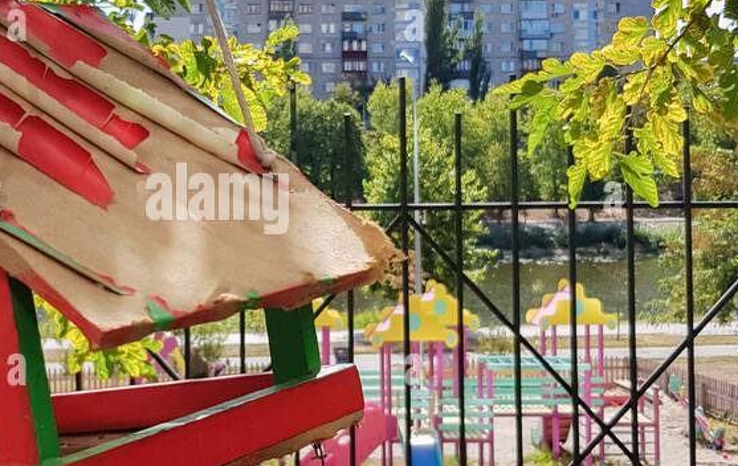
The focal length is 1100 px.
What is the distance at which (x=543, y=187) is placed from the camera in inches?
1474

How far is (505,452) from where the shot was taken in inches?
600

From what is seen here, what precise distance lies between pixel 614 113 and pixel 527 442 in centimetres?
1352

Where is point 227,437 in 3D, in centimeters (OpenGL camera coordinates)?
(-18, -26, -139)

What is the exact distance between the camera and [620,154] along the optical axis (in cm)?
292

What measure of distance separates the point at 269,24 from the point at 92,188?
5944cm

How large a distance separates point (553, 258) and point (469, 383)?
25.7m

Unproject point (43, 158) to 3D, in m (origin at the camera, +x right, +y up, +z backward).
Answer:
(-0.39, 0.09, -1.28)

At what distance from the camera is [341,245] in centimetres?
150

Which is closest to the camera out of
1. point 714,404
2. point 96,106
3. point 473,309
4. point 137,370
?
point 96,106

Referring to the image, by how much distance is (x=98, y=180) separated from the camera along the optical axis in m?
1.32

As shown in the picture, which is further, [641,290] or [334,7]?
[334,7]

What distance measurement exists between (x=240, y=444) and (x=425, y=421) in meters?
11.7

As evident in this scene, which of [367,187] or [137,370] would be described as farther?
[367,187]

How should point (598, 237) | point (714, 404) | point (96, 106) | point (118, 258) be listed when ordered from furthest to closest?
point (598, 237), point (714, 404), point (96, 106), point (118, 258)

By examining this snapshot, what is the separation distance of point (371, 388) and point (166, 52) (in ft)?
39.9

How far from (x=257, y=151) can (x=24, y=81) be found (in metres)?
0.36

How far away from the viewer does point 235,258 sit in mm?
1295

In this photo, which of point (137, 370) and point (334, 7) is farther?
point (334, 7)

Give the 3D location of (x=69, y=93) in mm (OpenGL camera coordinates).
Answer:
(-423, 198, -1523)

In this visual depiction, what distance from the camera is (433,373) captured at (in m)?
11.7

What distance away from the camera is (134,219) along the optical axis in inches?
50.2

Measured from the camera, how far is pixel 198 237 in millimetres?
1299
